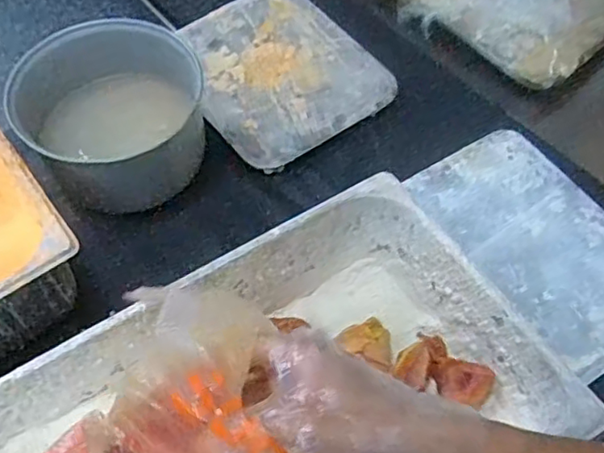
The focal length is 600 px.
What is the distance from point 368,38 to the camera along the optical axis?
1.009m

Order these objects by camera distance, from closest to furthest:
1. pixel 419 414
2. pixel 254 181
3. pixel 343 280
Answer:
1. pixel 419 414
2. pixel 343 280
3. pixel 254 181

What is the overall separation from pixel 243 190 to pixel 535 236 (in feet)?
1.210

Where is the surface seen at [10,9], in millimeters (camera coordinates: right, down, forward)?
(-1043, -763, 2220)

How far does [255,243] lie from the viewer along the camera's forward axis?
600 millimetres

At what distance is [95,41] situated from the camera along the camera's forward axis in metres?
0.778

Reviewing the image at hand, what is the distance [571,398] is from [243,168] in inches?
18.95

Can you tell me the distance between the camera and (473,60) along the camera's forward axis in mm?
906

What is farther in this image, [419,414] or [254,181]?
[254,181]

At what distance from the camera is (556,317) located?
68.6 cm

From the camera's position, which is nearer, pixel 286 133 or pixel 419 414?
pixel 419 414

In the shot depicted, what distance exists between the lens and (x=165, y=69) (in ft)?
2.613

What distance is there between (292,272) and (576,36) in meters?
0.514

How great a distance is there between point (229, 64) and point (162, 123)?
0.483 feet

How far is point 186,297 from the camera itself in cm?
38.5

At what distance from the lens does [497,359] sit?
59.6 centimetres

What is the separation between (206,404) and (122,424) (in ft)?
0.155

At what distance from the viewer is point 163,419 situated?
1.061 ft

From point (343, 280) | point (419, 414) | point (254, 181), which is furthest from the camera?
point (254, 181)

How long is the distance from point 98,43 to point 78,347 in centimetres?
41.5

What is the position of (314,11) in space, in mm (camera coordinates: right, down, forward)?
(18, -318, 952)

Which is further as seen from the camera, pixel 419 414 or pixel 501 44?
pixel 501 44

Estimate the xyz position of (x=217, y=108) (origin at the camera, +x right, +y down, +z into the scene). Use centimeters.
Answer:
(-11.7, -15.8, 84.9)
